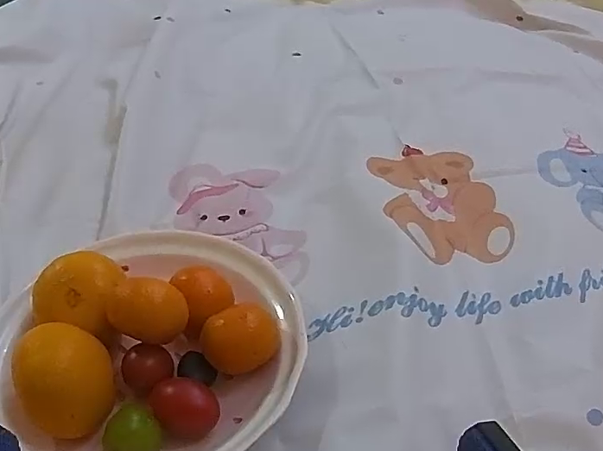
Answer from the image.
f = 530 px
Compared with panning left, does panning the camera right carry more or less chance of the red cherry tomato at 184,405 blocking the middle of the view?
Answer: less
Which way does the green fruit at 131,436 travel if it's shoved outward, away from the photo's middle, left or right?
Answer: left
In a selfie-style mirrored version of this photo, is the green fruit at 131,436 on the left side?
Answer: no
